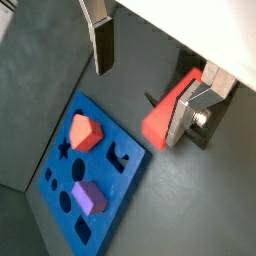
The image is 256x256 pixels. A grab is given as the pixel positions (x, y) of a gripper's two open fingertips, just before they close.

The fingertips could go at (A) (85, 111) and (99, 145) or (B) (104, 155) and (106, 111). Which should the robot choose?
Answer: A

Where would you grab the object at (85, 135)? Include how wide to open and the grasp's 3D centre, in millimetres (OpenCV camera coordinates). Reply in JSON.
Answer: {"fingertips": [[82, 157], [92, 113]], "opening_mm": 77, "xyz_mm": [-83, 11, 349]}

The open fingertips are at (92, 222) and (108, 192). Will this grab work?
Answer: Yes

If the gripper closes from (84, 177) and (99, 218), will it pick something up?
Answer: Yes

